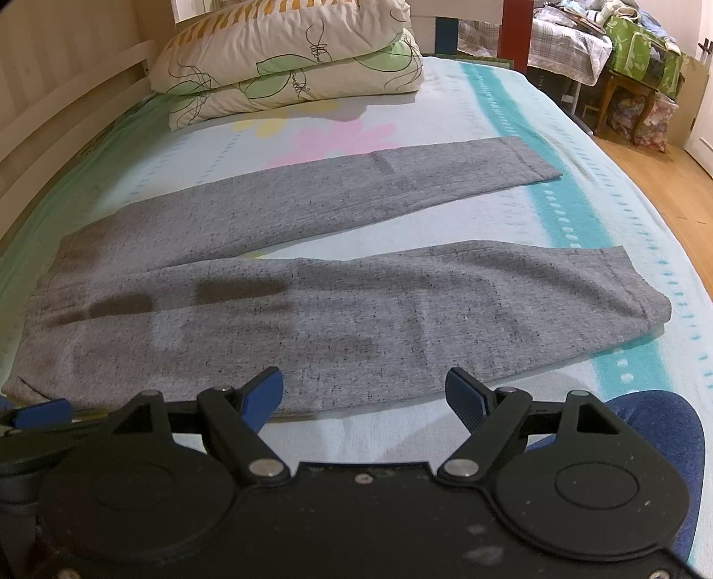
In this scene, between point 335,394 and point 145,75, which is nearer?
point 335,394

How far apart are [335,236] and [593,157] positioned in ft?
1.881

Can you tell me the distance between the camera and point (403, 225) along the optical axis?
15.94 inches

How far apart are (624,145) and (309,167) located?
177.2cm

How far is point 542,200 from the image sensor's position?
0.437 meters

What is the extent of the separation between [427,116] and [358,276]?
46.3 cm

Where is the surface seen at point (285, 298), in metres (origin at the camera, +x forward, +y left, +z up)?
(0.335, 0.081, 0.000)

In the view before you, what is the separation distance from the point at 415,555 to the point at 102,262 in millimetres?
553

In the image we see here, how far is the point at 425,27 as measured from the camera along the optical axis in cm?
79.9

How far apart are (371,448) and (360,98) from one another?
2.382 feet

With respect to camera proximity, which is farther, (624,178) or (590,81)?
(590,81)

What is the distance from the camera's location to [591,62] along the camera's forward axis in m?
0.928

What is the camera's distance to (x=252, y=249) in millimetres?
382

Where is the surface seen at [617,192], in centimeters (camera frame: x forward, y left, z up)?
(45.6, -46.5, 19.4)

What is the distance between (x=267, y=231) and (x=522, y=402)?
1.230 ft

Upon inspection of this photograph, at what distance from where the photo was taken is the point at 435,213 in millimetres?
420

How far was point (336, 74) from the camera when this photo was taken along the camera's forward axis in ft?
1.961

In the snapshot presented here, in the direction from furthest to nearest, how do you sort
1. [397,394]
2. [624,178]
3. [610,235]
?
[624,178] → [610,235] → [397,394]

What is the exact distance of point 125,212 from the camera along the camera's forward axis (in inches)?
18.64

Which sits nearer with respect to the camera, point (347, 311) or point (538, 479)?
point (538, 479)

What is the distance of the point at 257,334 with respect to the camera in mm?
314

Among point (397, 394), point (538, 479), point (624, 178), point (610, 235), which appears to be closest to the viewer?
point (538, 479)

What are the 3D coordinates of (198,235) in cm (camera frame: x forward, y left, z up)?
(41.9, 23.1, 8.8)
